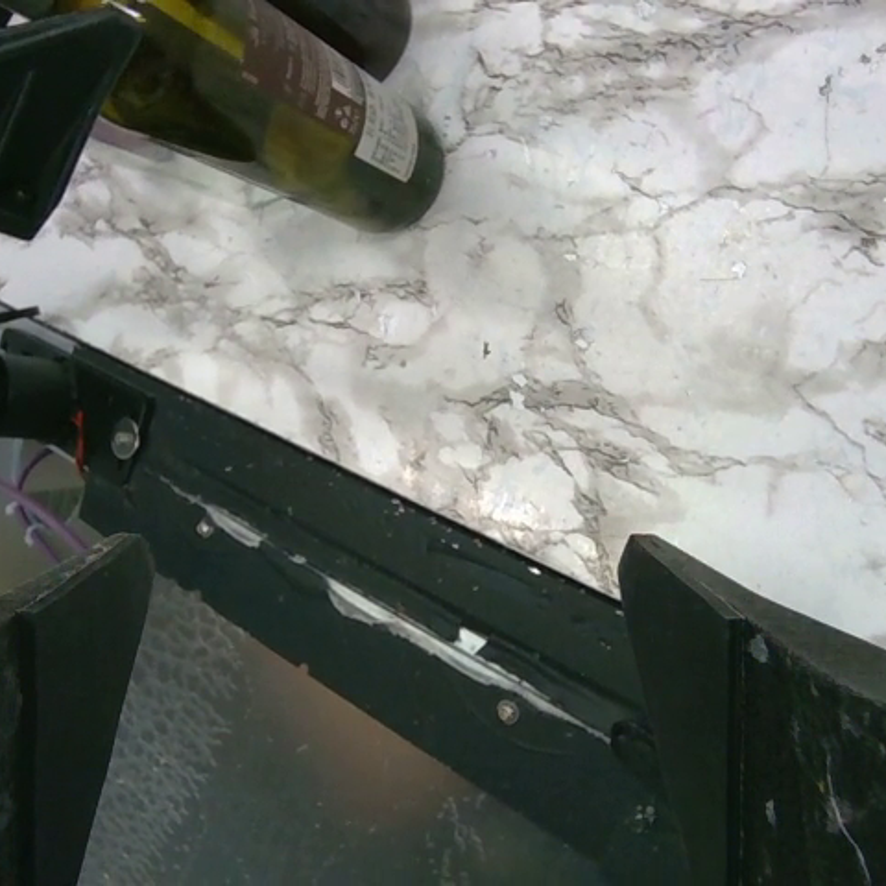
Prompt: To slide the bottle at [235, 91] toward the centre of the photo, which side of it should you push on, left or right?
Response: Left.

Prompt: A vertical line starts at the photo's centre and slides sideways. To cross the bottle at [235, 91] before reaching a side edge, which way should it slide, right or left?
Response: Left.

